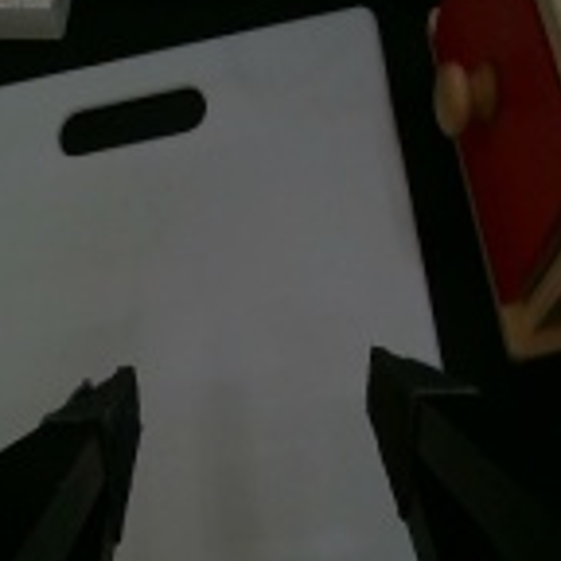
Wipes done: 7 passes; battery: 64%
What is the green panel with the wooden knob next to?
The panel is red, beside the white board.

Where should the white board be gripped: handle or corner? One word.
Handle

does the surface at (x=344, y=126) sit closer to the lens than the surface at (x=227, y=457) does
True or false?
false

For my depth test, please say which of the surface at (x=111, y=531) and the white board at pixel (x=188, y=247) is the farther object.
white board at pixel (x=188, y=247)

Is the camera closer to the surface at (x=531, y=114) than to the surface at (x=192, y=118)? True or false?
true

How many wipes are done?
7 passes

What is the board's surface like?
It looks smooth and plain, with a few faint smudges.

